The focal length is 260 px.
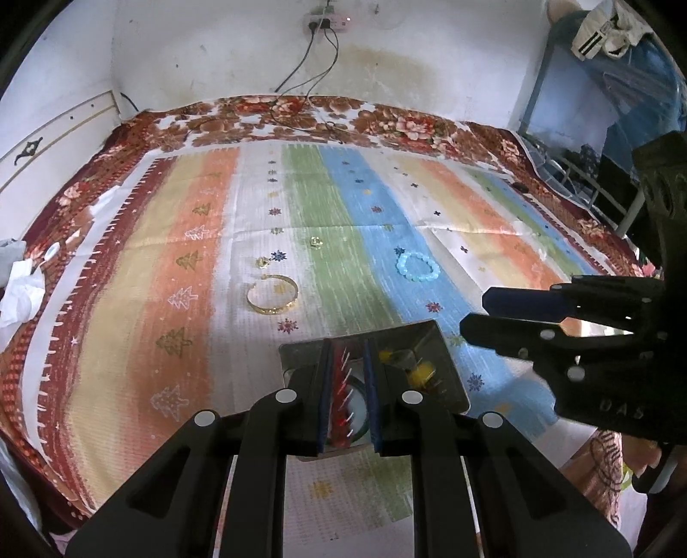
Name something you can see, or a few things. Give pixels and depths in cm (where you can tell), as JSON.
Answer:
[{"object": "blue rack", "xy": [601, 129]}, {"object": "gold bangle", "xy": [273, 293]}, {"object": "black-and-yellow bead bracelet", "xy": [419, 371]}, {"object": "metal box", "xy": [434, 344], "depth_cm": 22.5}, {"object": "light blue bead bracelet", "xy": [417, 266]}, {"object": "bed", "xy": [129, 301], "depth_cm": 25.8}]

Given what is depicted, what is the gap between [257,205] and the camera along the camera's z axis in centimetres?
44.6

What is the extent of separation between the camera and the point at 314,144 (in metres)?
0.71

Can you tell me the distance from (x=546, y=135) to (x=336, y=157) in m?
1.49

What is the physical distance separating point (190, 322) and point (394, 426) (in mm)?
275

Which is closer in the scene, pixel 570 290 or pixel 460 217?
pixel 570 290

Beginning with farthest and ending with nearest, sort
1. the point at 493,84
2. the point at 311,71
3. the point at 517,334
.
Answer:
the point at 493,84
the point at 311,71
the point at 517,334

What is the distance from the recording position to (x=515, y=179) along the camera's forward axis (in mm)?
937

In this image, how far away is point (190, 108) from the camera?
773mm

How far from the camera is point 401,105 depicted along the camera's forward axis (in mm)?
1036

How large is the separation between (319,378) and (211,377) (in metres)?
0.20

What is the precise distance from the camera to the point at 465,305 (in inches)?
13.70

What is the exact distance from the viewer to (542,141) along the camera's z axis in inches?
44.72

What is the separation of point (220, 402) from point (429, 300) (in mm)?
287

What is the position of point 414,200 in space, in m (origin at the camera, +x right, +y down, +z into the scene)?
(0.147, -0.185, 0.555)

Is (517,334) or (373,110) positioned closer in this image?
(517,334)

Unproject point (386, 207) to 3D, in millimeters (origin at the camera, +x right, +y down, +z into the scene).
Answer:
(76, -150, 506)

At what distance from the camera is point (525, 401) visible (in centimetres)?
24.2
